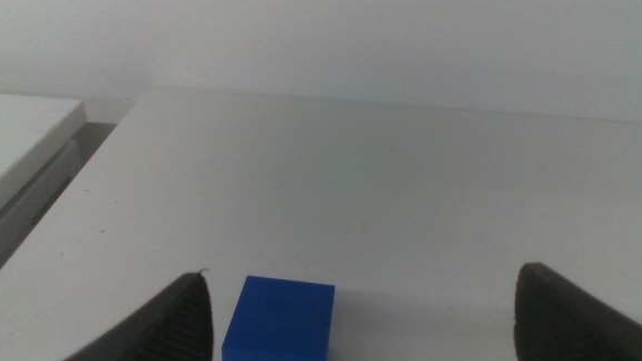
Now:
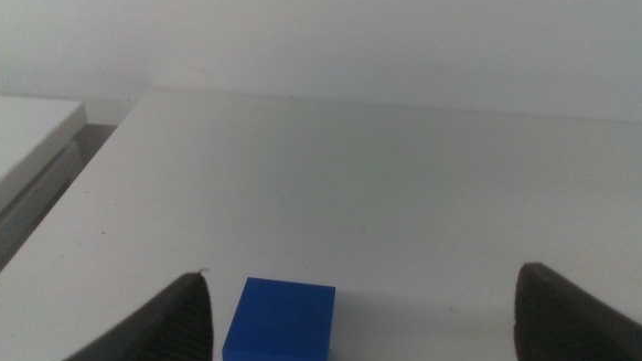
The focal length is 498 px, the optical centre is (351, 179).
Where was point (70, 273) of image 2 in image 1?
[69, 271]
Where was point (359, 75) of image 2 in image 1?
[359, 74]
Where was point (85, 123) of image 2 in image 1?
[84, 121]
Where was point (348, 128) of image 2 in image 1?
[348, 127]
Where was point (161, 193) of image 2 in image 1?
[161, 192]
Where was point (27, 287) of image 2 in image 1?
[26, 285]
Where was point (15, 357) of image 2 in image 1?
[14, 355]
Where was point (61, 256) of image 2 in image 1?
[60, 254]
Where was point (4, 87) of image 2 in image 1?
[4, 85]
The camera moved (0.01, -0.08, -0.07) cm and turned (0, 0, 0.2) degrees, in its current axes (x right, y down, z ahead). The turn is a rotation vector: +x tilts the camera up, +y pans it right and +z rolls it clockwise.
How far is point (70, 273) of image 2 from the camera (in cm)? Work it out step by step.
Same point in image 1: (69, 271)
Lens distortion: small
Without the rotation = (69, 271) rotated by (0, 0, -0.2) degrees = (69, 272)
Disparity in x = 69 - 70 = -1 px, too small to triangulate
Estimated depth: about 34.7 cm
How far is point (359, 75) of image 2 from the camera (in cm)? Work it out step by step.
Same point in image 1: (359, 74)
Lens distortion: small
Without the rotation = (359, 74) rotated by (0, 0, -0.2) degrees = (359, 74)
Disparity in y = 74 - 75 = -1 px, too small to triangulate
Estimated depth: about 60.7 cm
